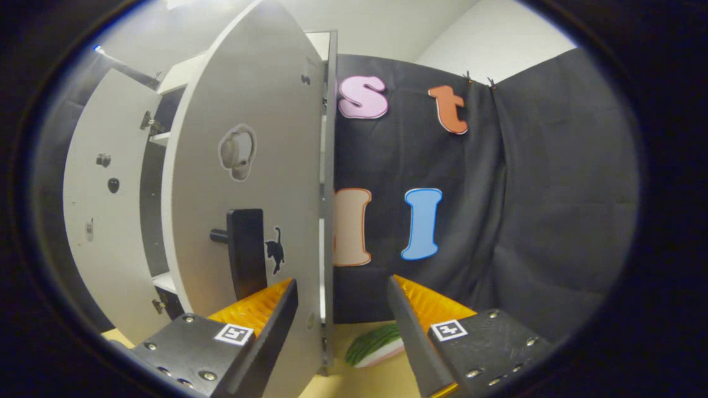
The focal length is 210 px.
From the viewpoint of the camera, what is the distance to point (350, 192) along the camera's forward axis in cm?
69.5

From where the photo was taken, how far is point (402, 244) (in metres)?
0.734

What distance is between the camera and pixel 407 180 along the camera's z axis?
28.51 inches

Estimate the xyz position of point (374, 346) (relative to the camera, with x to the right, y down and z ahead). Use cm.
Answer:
(8.3, 58.3, 52.1)

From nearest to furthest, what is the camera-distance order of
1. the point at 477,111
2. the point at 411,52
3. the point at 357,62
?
the point at 357,62 → the point at 477,111 → the point at 411,52

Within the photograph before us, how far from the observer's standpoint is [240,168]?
0.143 metres

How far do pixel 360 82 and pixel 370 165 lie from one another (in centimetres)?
40.3

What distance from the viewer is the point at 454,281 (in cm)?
77.0

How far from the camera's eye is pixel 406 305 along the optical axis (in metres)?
0.100

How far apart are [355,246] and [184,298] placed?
0.658 metres

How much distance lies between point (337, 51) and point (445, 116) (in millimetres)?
593

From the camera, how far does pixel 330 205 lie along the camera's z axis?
336 mm

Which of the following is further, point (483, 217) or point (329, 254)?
point (483, 217)

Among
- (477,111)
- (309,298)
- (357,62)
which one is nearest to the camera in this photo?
(309,298)

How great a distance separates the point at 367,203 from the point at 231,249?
61.5 centimetres

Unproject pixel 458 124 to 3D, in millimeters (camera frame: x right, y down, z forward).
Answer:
(474, -374, 758)

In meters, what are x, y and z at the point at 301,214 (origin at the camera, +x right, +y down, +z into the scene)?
(-0.070, 0.024, 0.263)

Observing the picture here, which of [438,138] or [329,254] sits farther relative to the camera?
[438,138]

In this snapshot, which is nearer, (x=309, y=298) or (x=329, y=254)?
(x=309, y=298)

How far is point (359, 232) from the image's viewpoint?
0.709m

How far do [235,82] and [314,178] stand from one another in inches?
8.24

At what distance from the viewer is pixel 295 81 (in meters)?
0.231

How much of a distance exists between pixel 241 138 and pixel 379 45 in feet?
7.914
